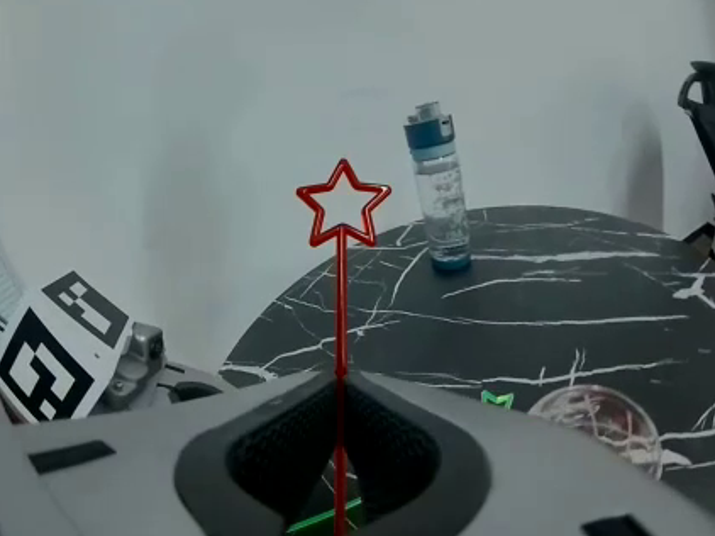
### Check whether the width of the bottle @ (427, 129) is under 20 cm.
yep

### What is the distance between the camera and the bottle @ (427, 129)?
approx. 12.4 in

